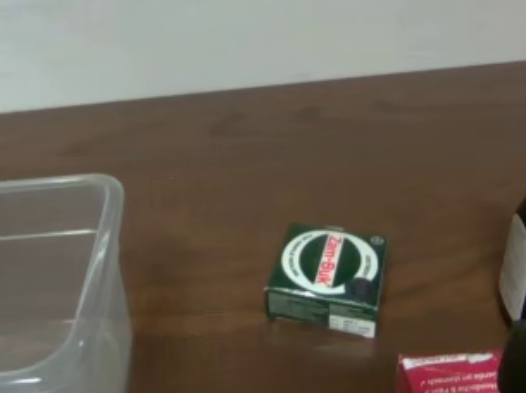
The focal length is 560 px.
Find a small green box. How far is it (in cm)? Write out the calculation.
Pixel: (328, 271)
Edges: (275, 267), (381, 288)
Span in the image = √((381 - 275)² + (288 - 267)²) = 108 px
Real span ≈ 6.0 cm
Depth = focal length · real span / span in the image = 560 · 6.0 / 108 = 31.1 cm
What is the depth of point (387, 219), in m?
0.393
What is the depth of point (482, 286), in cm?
33.0
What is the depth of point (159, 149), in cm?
51.2
